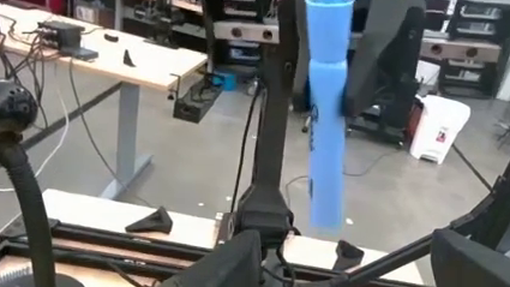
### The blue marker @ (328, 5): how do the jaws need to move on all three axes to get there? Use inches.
0.2 left, 2.7 up, 2.8 forward

